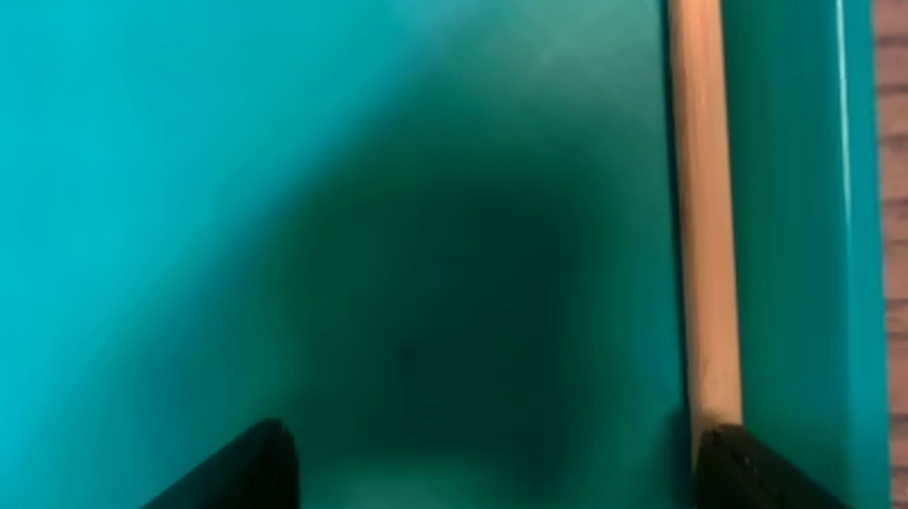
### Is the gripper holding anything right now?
Nothing is held between its fingers, though the right fingertip overlaps the end of the wooden stick and may be touching it.

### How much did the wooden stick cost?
I can't tell the price of the stick from a photo.

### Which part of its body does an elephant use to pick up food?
An elephant picks up food with its trunk.

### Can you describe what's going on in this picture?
A smooth teal surface with a raised edge, like a tray, fills most of the view, with a broad dark shadow across it. A pale wooden stick lies along the right side, and two dark gripper fingertips poke in at the bottom. A strip of brownish surface with dark lines shows at the far right.

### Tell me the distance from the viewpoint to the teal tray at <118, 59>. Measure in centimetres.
~10.8 cm

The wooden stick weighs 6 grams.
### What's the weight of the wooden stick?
6 grams

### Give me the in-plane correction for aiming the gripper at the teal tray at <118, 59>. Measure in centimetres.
5.6 cm left, 4.4 cm up

